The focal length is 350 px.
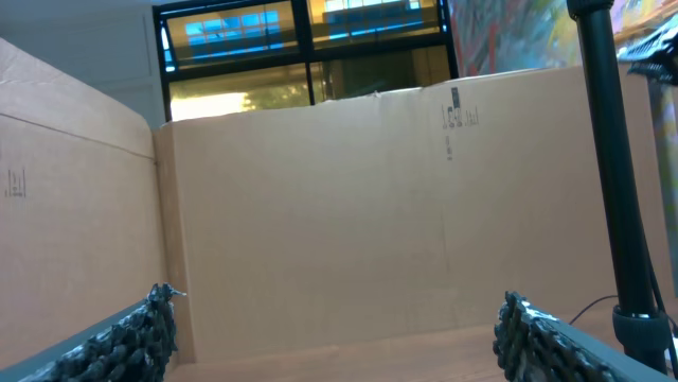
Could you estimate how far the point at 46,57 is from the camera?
2759 millimetres

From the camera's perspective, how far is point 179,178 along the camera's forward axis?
43.21 inches

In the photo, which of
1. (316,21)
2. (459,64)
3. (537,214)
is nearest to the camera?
(537,214)

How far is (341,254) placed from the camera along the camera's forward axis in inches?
42.45

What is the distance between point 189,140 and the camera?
1102 mm

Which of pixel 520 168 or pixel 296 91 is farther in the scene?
pixel 296 91

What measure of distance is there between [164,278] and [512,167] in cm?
115.5

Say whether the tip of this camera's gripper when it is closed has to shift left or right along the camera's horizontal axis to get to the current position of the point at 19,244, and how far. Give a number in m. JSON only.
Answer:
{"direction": "left", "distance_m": 0.572}

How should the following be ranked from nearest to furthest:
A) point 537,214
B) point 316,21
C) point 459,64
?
point 537,214
point 459,64
point 316,21

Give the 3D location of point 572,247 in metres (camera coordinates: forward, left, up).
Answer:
(1.060, -0.722, -0.174)

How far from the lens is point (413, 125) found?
1.087m

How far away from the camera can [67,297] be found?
70.2 centimetres

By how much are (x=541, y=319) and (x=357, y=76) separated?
299.6cm

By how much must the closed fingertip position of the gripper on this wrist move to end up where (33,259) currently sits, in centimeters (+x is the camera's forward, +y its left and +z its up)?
(53.8, 56.9, -9.2)

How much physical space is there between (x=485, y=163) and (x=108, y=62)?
3039 millimetres

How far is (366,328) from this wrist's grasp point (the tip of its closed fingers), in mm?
1051

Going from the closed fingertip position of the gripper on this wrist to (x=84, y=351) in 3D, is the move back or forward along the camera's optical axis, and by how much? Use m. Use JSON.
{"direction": "back", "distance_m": 0.031}

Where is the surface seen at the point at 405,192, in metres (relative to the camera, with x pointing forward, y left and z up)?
(1.082, -0.204, -0.003)

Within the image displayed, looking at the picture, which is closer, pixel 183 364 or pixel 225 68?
pixel 183 364

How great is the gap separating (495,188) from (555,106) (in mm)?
317

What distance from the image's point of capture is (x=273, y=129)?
1.095m

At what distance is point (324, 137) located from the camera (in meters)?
1.091

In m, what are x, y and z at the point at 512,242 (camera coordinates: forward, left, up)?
(1.068, -0.536, -0.158)

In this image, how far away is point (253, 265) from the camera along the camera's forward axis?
1.080 m

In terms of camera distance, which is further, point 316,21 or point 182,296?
point 316,21

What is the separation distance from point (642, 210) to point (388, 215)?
2.551 ft

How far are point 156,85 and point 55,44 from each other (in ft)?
2.884
